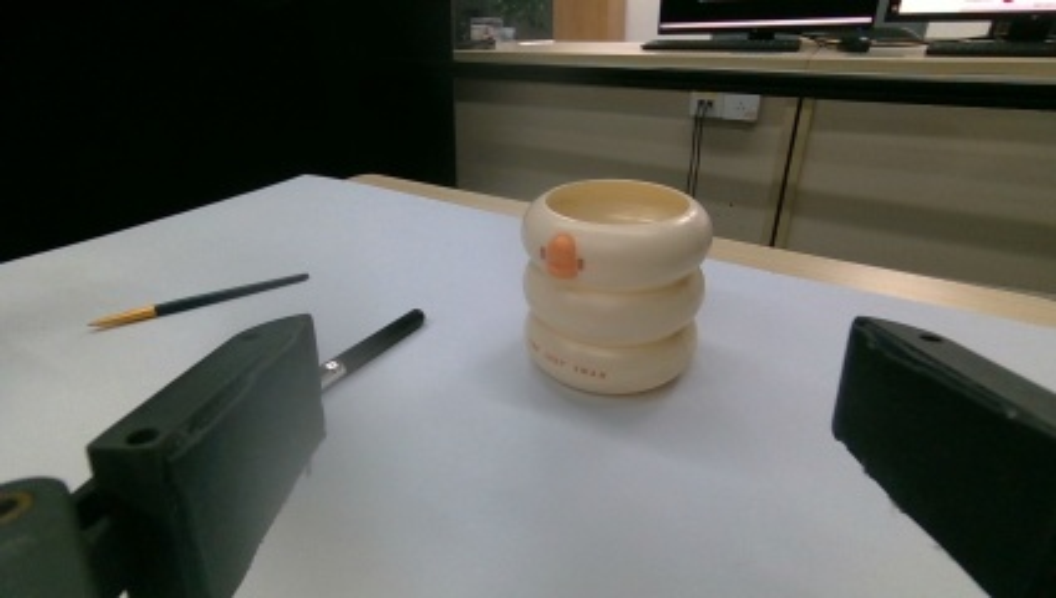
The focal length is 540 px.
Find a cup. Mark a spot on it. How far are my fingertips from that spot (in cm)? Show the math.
Where the fingertips would meet: at (569, 328), depth ≈ 11.2 cm
Cup: at (613, 230), depth ≈ 25.8 cm
Forward = object depth - fingertip depth = 25.8 - 11.2 = 14.6 cm
Right of the fingertips ≈ 3.3 cm
Down from the fingertips ≈ -3.8 cm
Straight-line distance = √(forward² + right² + down²) = √(14.6² + 3.3² + (-3.8)²) = 15.4 cm
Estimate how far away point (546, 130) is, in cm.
166.4
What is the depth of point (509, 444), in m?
0.268
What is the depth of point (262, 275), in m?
0.449
